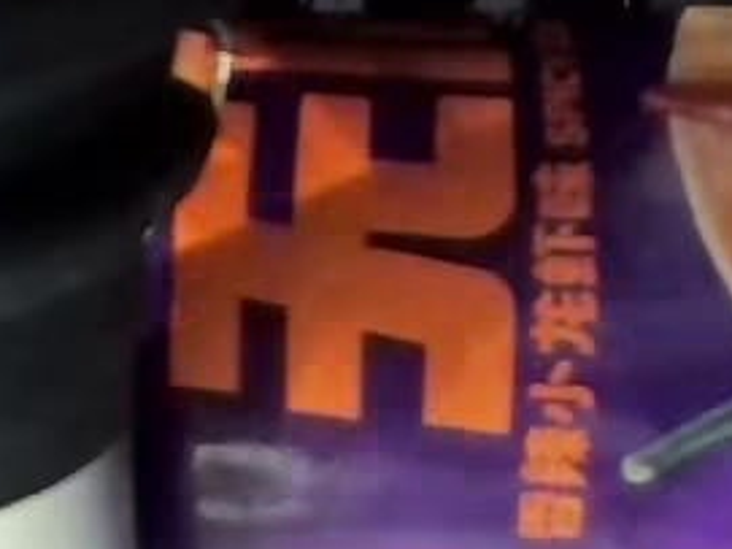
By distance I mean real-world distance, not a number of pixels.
Measured point to point, the spot at pixel column 638, row 66 and the spot at pixel column 603, row 361 are 3.0 cm apart.
As the crow flies, the spot at pixel column 479, row 231 to the spot at pixel column 665, row 242 is 1.7 cm.
The distance from the camera to the spot at pixel column 665, row 242 is 8.0 cm.
Measured from the camera, the spot at pixel column 479, row 231 is 8.0 cm away.
